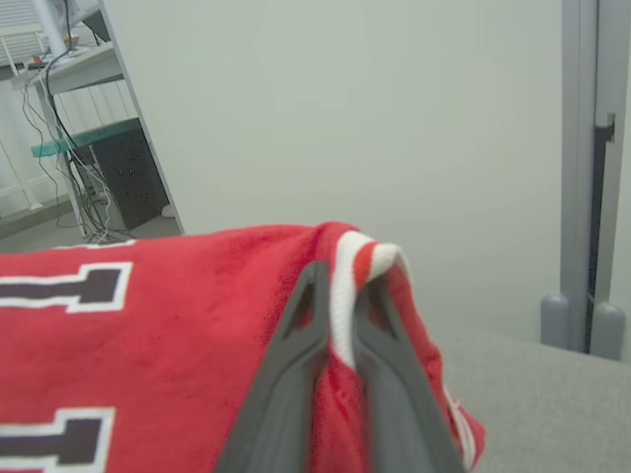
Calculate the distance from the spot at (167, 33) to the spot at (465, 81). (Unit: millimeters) 669 mm
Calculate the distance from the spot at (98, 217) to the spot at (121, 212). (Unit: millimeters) 167 mm
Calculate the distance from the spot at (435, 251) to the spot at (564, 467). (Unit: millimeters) 490 mm
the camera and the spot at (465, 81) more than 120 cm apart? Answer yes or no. No.
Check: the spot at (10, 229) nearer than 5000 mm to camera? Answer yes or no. Yes.
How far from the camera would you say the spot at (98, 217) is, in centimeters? It's about 221.4 cm away.
